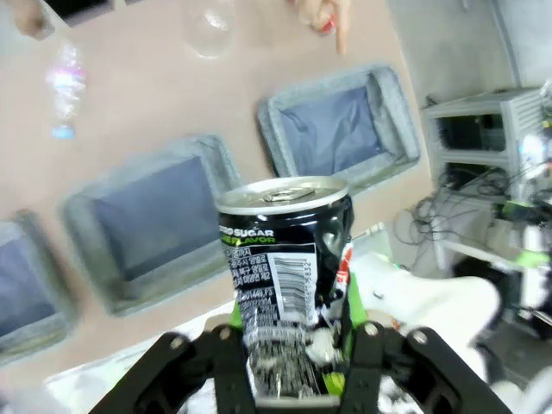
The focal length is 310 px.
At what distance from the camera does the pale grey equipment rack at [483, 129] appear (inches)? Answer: Around 67.8 inches
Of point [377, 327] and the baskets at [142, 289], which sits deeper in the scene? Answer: The baskets at [142, 289]
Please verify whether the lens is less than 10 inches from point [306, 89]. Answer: No
